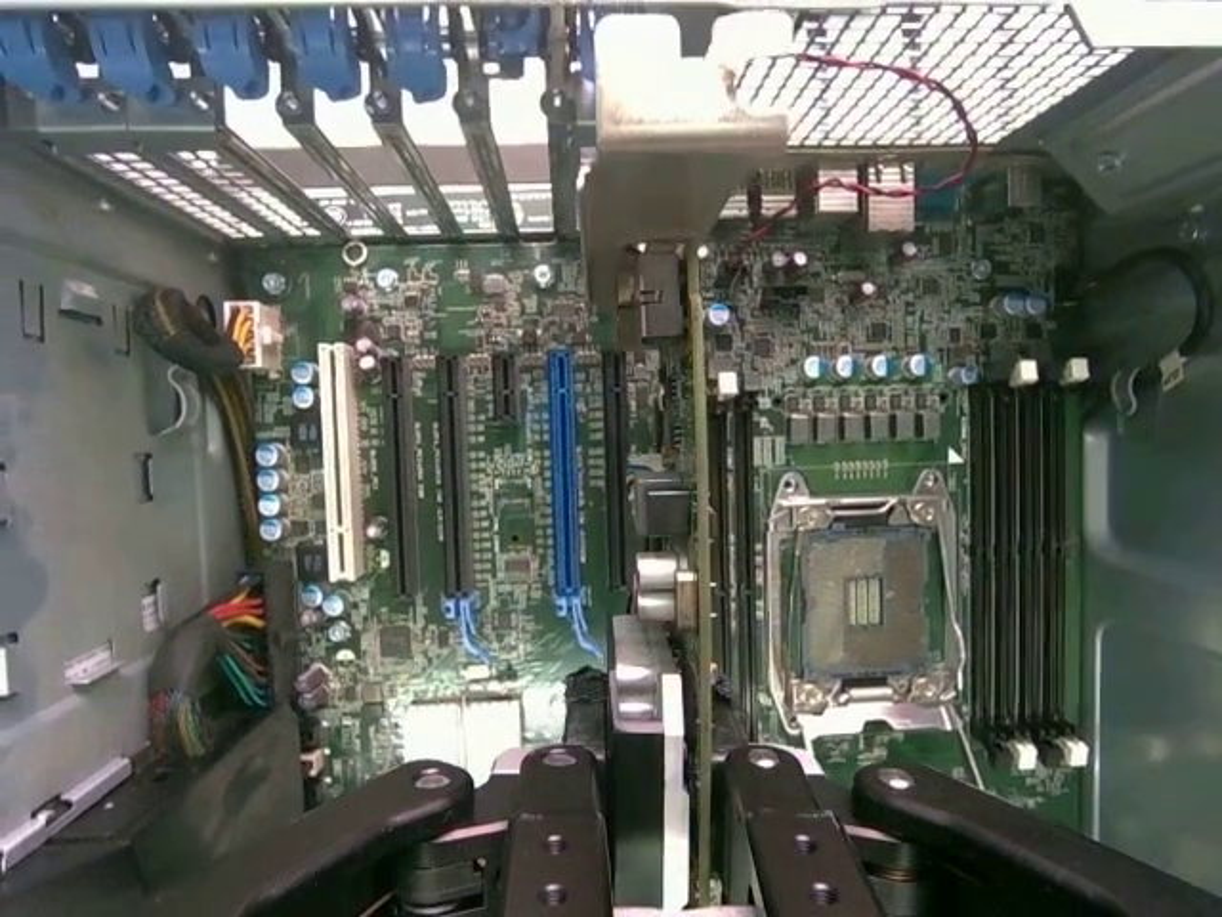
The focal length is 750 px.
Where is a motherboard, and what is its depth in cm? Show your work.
Position in the image: (472, 457)
Edges: (262, 514), (1073, 500)
Size in the image = √((1073 − 262)² + (514 − 500)²) = 811 px
True size ≈ 31.3 cm
Distance from the camera = focal length × true size / size in the image = 750 × 31.3 / 811 = 28.9 cm
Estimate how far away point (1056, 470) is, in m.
0.294
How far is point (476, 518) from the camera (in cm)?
28.6
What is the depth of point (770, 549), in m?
0.291
